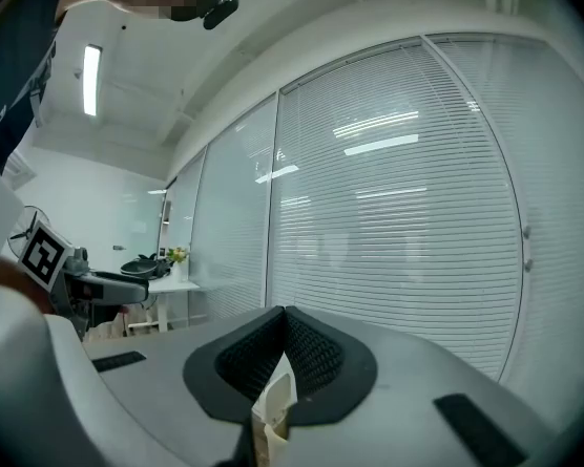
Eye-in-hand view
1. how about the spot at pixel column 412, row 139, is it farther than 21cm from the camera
yes
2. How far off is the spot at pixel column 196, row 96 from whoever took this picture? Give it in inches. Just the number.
71.0
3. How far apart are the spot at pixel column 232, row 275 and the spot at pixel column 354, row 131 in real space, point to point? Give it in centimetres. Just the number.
105.2
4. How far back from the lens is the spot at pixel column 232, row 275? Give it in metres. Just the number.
0.960
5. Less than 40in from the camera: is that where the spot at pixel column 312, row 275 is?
yes
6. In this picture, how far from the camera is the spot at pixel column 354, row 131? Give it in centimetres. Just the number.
63.0
